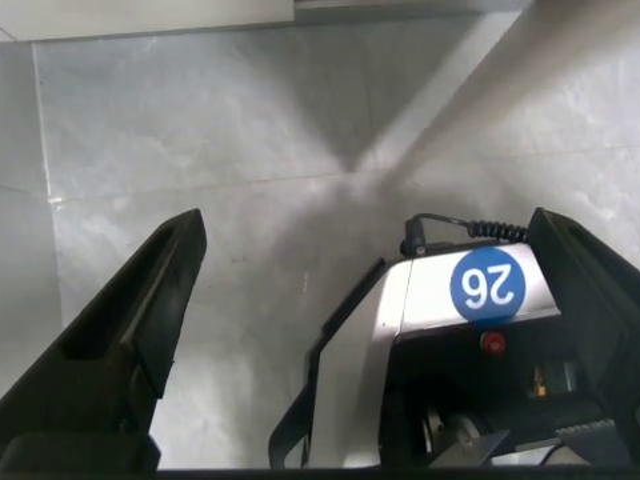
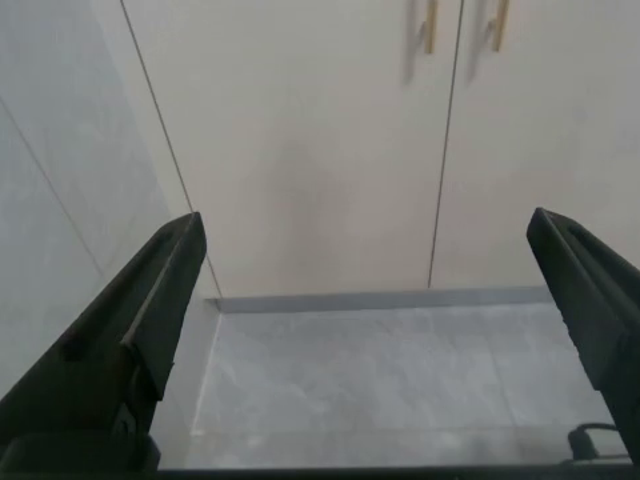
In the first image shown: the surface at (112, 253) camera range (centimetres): 73.2
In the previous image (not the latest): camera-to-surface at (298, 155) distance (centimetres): 74.3
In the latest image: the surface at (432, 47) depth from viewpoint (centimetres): 51.4
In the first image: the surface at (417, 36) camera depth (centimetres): 73.9
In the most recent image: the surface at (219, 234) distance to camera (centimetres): 72.3
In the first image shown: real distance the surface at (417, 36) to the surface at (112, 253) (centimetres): 63.0
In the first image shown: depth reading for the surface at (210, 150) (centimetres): 73.4
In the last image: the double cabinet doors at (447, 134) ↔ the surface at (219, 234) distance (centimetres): 38.8
